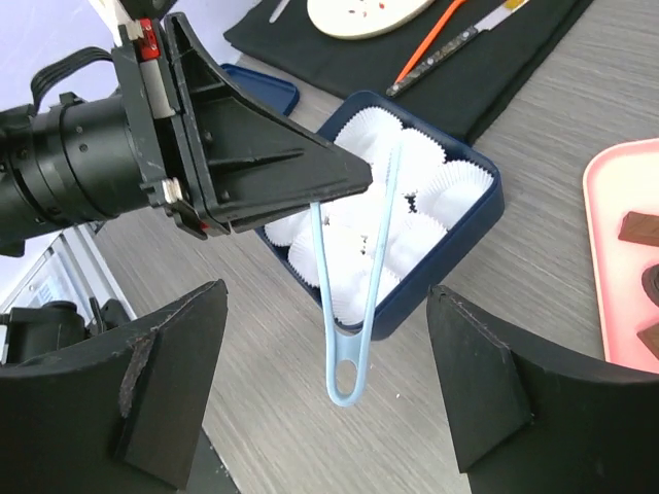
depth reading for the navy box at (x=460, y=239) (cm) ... 33
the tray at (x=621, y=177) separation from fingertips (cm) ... 30
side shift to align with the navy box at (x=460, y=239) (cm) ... 11 right
